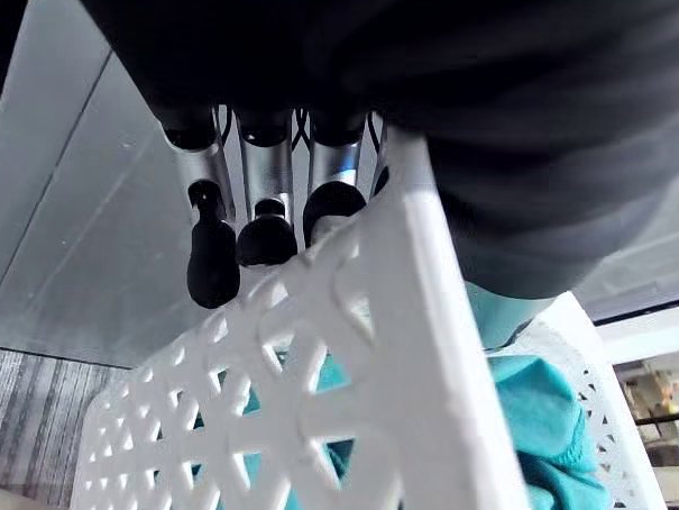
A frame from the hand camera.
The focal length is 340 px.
Measured from the camera, pixel (300, 319) is 7.4 cm away.
Seen from the camera, pixel (304, 304) lies at a depth of 7.4 cm.
The z-distance from the camera to pixel (70, 146) is 19.9 cm.
